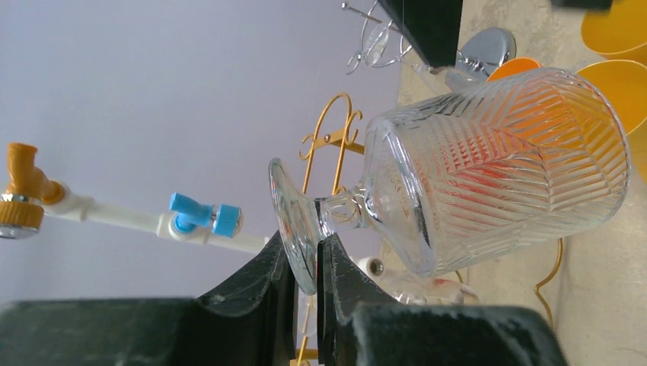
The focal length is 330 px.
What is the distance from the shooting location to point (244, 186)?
2.310 ft

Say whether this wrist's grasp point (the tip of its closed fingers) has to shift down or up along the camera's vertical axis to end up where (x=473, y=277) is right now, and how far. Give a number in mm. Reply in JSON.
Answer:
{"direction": "down", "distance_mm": 128}

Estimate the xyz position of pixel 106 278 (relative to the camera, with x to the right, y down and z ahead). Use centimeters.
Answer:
(-39.9, 16.7, 58.3)

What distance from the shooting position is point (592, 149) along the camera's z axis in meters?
0.102

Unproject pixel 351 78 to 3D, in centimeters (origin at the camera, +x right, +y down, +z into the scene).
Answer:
(5.9, -28.2, 85.7)

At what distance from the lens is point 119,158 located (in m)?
0.616

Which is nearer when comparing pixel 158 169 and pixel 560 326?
pixel 560 326

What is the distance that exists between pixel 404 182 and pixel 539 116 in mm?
49

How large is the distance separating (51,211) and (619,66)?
1.914ft

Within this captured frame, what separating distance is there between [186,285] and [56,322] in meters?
0.674

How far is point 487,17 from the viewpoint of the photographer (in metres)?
0.661

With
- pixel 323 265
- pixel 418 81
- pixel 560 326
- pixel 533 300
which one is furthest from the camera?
pixel 418 81

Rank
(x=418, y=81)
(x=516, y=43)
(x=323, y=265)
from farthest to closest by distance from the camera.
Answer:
1. (x=418, y=81)
2. (x=516, y=43)
3. (x=323, y=265)

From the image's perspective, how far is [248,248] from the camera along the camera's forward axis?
19.07 inches

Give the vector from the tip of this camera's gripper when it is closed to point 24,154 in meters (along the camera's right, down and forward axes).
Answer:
(-0.275, -0.053, 0.153)

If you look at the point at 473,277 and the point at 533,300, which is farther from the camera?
the point at 473,277

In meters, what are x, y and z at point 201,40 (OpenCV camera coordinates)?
(-0.277, -0.317, 0.707)

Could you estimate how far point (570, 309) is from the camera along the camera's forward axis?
1.309 ft

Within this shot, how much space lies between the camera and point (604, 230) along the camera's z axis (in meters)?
0.388

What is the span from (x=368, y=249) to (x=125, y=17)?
71.8 cm

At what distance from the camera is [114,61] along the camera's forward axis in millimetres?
632

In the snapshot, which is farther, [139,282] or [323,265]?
[139,282]

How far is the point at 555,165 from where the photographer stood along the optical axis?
10.2cm

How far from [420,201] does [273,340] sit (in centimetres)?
5.7

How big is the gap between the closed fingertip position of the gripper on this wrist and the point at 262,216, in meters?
0.578

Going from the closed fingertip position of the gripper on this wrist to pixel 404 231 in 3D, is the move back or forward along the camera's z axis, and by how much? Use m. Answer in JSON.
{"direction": "back", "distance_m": 0.037}
